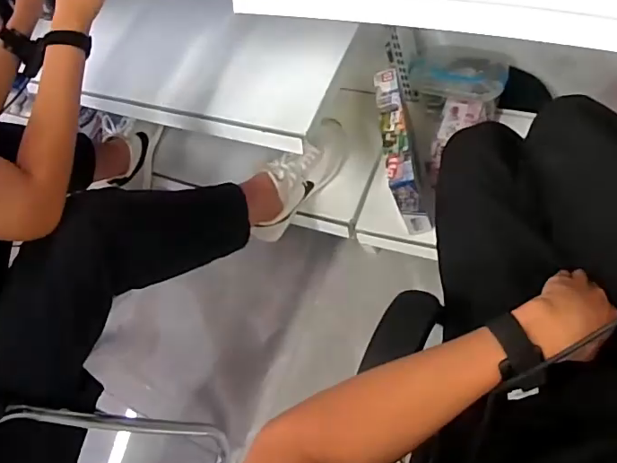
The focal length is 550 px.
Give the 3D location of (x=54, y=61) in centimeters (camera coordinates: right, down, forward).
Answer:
(-36.8, -20.8, 68.4)

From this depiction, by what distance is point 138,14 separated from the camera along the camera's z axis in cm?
120.9

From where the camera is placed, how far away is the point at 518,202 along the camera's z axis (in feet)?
1.902

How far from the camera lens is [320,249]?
1.257m

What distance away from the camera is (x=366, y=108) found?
123.2cm

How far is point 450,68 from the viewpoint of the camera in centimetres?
113.9

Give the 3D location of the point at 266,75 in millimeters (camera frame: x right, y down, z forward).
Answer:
(-82, -271, 956)

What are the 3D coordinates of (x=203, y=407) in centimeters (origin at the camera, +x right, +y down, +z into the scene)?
(-26.0, 40.2, 121.2)

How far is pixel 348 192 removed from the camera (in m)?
1.164

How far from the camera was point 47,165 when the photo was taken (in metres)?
0.666

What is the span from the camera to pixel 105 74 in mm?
1156

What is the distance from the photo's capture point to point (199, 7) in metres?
1.115
